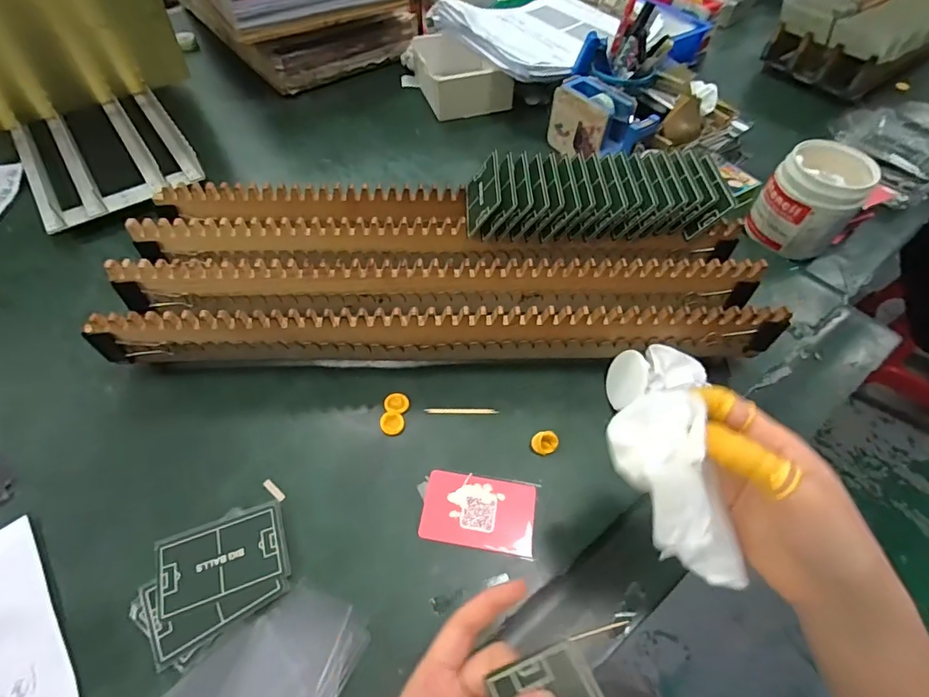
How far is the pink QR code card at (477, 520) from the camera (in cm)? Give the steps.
Opposite edges: (422, 506), (533, 523)
Physical size ≈ 8.9 cm
Size in the image = √((533 - 422)² + (523 - 506)²) = 112 px
Focal length ≈ 470 px
Distance = focal length × physical size / size in the image = 470 × 8.9 / 112 = 37.3 cm
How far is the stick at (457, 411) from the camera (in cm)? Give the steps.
Opposite edges: (424, 411), (498, 411)
Physical size ≈ 6.6 cm
Size in the image = 498 - 424 = 74 px
Distance = focal length × physical size / size in the image = 470 × 6.6 / 74 = 41.9 cm
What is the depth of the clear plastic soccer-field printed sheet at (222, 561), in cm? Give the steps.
Opposite edges: (156, 583), (284, 537)
Physical size ≈ 9.9 cm
Size in the image = √((284 - 156)² + (583 - 537)²) = 136 px
Distance = focal length × physical size / size in the image = 470 × 9.9 / 136 = 34.2 cm
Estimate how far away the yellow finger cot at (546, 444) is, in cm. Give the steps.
Opposite edges: (530, 443), (559, 443)
Physical size ≈ 2.4 cm
Size in the image = 559 - 530 = 29 px
Distance = focal length × physical size / size in the image = 470 × 2.4 / 29 = 38.9 cm
